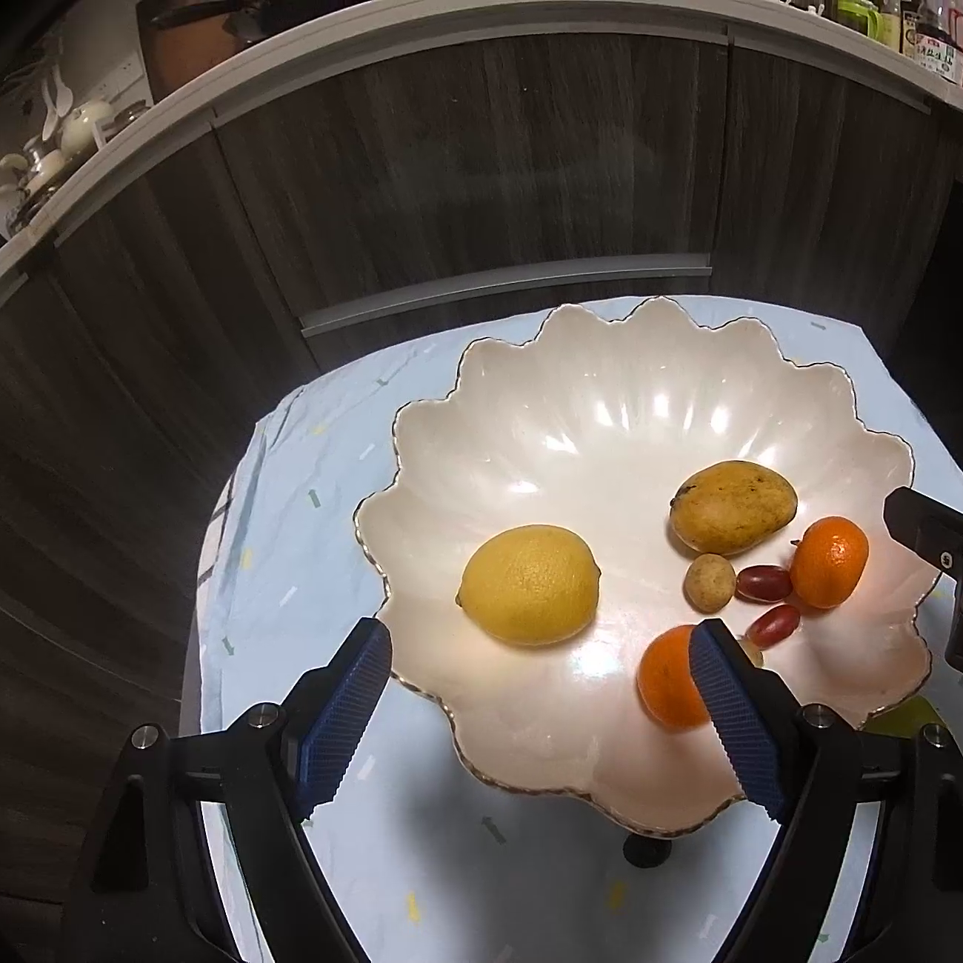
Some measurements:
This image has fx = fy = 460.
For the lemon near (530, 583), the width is 0.059 m.
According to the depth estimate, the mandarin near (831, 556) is 0.182 m from the camera.
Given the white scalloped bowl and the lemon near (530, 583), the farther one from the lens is the white scalloped bowl.
